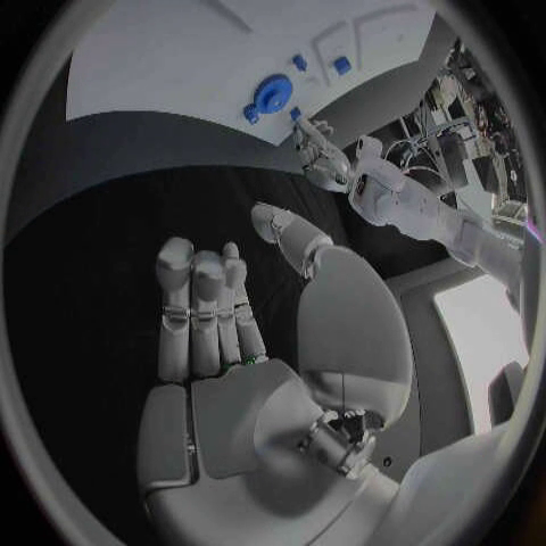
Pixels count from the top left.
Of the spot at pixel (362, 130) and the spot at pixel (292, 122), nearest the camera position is the spot at pixel (292, 122).
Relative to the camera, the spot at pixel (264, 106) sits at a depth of 17.6cm.
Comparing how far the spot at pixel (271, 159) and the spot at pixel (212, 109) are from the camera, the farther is the spot at pixel (271, 159).
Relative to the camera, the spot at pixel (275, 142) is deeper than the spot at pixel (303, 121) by 6.6cm.
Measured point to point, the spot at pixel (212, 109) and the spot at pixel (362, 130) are 61.3cm apart.
